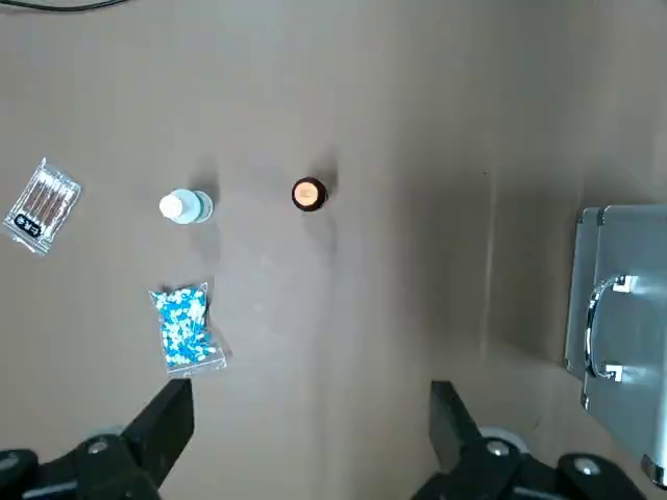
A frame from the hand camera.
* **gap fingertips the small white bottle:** 42 centimeters.
